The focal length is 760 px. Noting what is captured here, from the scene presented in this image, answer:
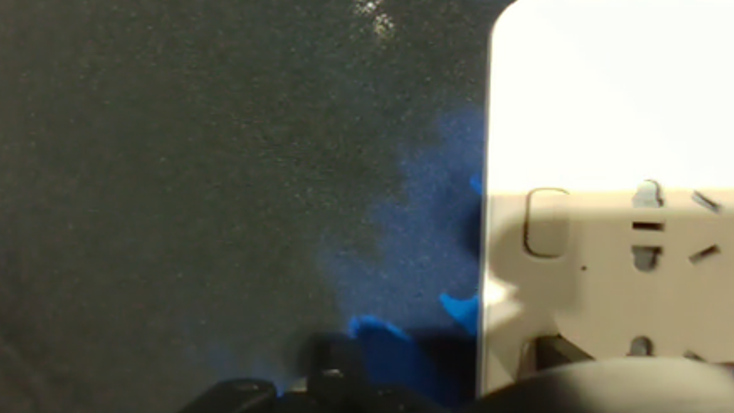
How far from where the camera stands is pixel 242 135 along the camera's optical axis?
0.241 meters

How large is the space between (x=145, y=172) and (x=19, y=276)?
0.058m

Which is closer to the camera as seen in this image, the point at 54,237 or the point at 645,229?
the point at 645,229

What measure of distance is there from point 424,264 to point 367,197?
0.028m

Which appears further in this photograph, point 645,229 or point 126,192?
point 126,192

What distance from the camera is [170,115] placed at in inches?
9.56

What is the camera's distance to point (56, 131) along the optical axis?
9.72 inches

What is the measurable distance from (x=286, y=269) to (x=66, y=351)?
82 mm

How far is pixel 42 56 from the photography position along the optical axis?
0.244 meters

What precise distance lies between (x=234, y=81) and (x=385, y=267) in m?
0.077

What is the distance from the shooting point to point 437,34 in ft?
0.763

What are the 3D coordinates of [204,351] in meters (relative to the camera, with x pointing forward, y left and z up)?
(0.251, 0.054, -0.048)

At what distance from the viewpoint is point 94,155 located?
9.71 inches

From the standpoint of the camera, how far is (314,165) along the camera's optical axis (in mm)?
240

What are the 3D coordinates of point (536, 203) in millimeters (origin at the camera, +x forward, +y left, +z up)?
(196, -43, 1)

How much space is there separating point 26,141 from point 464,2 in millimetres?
150

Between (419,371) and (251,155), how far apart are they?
3.44 inches

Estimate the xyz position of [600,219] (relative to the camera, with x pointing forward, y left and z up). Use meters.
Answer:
(0.197, -0.059, -0.003)

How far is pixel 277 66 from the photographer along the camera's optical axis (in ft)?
0.781

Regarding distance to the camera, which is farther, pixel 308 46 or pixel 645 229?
pixel 308 46

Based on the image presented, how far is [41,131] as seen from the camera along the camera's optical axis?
0.812 feet
